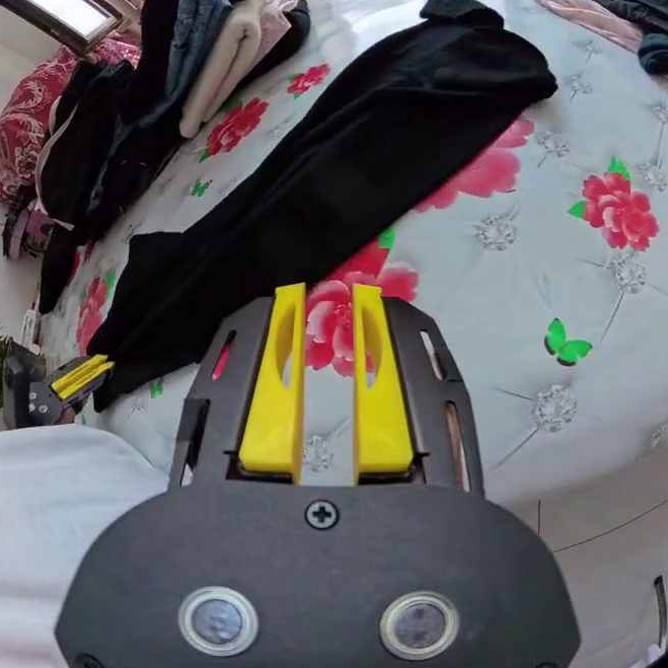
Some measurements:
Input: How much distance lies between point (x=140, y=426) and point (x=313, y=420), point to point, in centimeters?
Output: I'd say 29.7 centimeters.
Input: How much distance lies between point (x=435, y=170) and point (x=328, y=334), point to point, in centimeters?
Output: I'd say 18.6 centimeters.
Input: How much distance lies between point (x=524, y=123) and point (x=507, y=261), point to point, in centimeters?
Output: I'd say 15.8 centimeters.
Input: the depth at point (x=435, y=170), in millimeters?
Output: Around 233 millimeters.
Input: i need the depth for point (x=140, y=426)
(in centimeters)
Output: It's roughly 35.6 centimeters from the lens.
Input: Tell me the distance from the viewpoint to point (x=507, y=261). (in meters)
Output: That's 0.202 meters.
